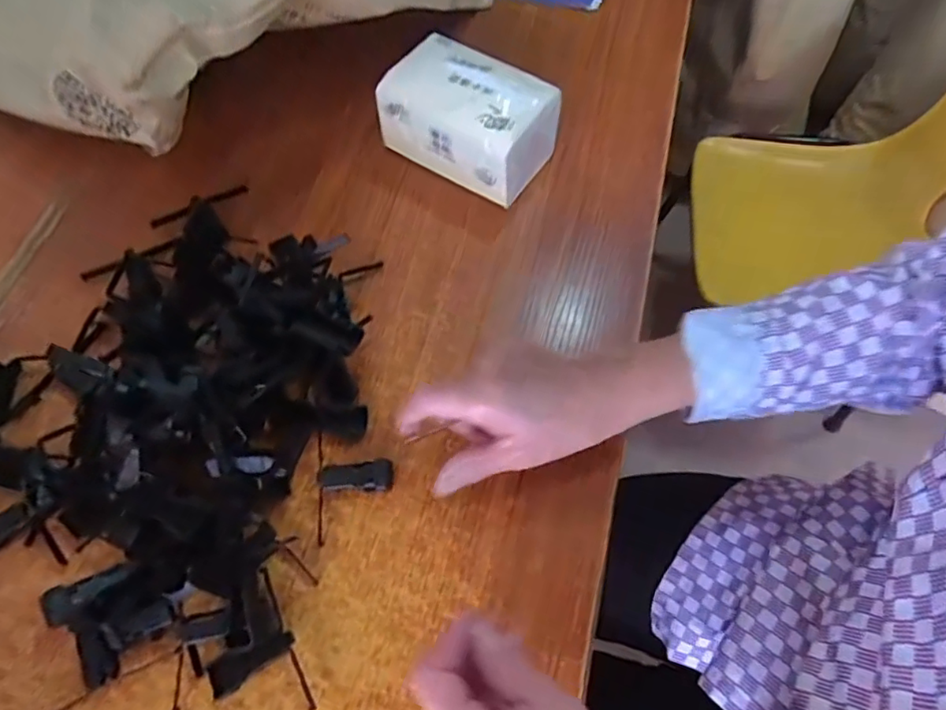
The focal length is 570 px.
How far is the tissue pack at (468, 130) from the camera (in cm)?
49.7
